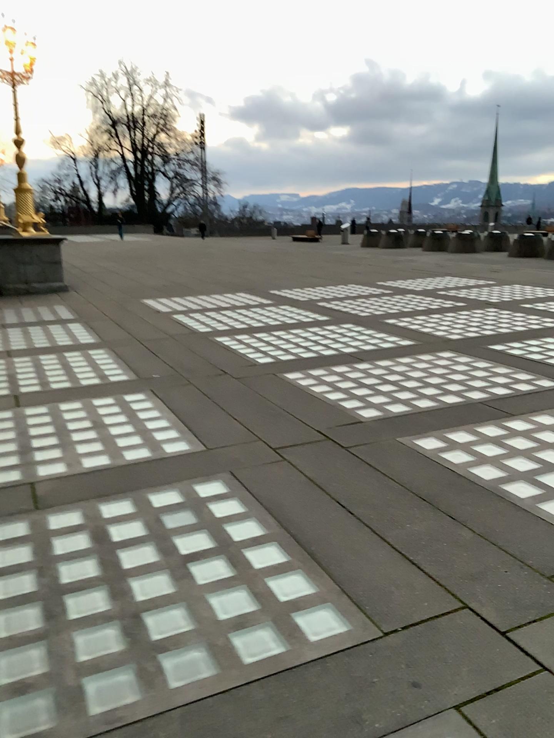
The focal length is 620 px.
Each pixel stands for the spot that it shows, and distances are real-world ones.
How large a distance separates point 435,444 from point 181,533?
6.42 ft

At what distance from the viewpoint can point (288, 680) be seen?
6.93 feet

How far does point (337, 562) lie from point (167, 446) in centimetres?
181

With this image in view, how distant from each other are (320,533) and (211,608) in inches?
29.6

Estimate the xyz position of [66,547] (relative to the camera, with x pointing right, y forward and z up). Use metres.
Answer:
(-1.00, 2.95, -0.90)

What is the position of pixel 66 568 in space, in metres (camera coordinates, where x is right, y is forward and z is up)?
(-0.95, 2.79, -0.94)

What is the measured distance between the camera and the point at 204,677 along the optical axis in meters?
2.14

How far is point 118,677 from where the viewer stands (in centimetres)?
219

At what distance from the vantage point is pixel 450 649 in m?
2.24

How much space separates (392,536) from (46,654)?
162 centimetres

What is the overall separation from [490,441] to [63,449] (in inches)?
115

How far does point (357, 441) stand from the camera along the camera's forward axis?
14.2ft

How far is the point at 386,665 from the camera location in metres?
2.16

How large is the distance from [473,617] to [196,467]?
2.02m

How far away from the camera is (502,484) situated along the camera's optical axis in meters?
3.60

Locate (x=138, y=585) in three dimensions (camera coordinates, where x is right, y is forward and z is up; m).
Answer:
(-0.59, 2.67, -0.97)

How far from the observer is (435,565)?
277cm

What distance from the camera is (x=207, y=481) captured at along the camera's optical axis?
3715 mm
